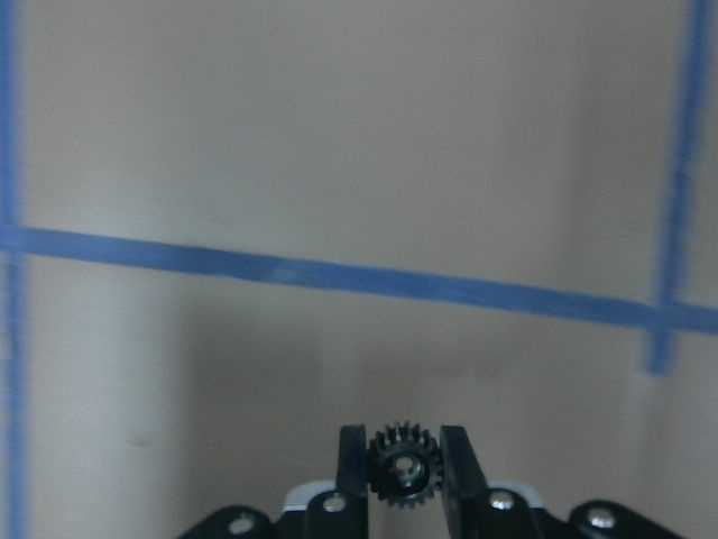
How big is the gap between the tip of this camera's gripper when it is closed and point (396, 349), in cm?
4.6

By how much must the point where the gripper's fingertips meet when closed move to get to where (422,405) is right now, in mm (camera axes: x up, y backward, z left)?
(6, -39, -11)

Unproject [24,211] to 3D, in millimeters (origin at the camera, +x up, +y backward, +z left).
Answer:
(22, -194, 126)

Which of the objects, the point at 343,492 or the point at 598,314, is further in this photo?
the point at 598,314

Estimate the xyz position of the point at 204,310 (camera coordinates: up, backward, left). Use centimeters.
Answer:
(-1.5, -19.7, 5.9)

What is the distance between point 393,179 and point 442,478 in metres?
0.103

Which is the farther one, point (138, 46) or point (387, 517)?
point (138, 46)

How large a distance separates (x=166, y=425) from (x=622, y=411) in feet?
0.574

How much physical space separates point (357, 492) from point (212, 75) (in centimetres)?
14.8

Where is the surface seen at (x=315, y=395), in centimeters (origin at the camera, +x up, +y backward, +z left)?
(-4.8, -20.0, 1.8)

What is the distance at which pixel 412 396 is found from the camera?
0.652ft

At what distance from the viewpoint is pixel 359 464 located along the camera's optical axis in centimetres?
13.1

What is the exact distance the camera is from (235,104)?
0.616 ft

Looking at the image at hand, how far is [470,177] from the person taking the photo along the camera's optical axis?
188mm

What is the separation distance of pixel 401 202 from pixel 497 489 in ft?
0.346

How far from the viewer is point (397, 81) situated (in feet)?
0.608

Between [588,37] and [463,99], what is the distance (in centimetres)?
4.8

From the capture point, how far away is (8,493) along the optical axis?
0.209m

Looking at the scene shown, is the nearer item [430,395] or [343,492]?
[343,492]

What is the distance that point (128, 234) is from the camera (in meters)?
0.194

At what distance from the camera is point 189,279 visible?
196 millimetres

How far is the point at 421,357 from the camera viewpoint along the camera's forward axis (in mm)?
197

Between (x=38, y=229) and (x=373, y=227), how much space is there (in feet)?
0.412

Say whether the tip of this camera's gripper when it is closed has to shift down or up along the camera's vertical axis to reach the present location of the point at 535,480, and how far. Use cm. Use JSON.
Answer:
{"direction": "down", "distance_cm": 2.3}

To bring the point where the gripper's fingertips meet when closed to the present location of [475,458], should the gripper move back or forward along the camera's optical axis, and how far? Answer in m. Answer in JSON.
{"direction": "back", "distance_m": 0.027}
